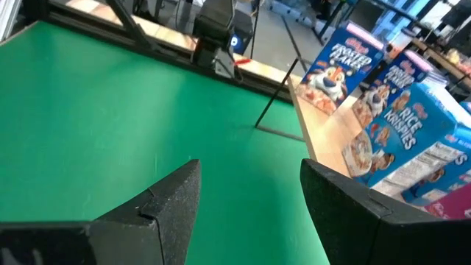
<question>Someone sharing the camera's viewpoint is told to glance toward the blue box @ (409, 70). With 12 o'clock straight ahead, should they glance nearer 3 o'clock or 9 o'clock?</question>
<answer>3 o'clock</answer>
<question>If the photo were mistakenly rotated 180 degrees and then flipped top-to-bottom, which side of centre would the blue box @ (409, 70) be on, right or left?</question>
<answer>left</answer>
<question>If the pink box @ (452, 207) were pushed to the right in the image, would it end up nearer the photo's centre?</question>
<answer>no</answer>
